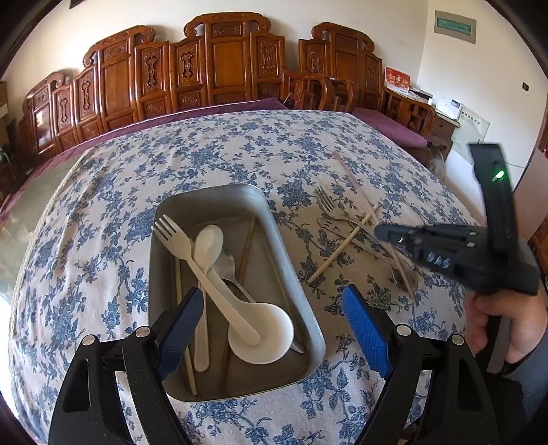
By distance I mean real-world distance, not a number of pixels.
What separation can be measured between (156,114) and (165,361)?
4.474 ft

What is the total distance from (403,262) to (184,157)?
0.433 metres

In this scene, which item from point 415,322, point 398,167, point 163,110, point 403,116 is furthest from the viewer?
point 403,116

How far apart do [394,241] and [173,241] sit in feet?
0.736

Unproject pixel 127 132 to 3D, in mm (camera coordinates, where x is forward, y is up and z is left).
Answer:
(835, 541, 783)

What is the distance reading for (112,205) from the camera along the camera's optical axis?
0.285 metres

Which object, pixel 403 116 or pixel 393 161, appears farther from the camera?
pixel 403 116

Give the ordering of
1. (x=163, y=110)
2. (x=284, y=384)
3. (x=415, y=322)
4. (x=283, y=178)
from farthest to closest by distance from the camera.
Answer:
(x=163, y=110) → (x=283, y=178) → (x=415, y=322) → (x=284, y=384)

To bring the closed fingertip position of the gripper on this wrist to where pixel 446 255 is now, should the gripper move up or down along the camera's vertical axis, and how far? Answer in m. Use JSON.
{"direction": "up", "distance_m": 0.018}

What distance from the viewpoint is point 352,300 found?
10.4cm

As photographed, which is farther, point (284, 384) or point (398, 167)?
point (398, 167)

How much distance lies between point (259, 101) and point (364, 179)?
1028 millimetres

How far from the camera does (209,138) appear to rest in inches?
17.79

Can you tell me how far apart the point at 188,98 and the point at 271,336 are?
1313 mm

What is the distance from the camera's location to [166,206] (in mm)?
218

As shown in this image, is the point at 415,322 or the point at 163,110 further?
the point at 163,110

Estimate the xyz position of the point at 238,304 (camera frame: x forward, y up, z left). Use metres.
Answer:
(0.181, -0.064, 0.032)

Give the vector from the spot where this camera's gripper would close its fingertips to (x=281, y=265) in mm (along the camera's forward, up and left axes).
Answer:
(80, 2, -8)

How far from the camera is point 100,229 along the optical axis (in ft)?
0.817

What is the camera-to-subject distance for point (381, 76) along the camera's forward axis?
1148 millimetres

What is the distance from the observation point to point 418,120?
1004mm

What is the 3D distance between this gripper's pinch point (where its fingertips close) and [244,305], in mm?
63

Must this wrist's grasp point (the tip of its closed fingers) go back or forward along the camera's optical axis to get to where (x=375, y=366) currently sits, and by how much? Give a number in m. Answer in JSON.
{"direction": "back", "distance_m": 0.064}

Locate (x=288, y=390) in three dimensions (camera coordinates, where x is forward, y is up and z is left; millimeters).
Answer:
(146, -137, -13)

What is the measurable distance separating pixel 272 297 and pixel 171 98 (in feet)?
4.213

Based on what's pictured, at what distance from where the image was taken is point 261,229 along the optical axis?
261 millimetres

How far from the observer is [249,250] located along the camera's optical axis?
9.60 inches
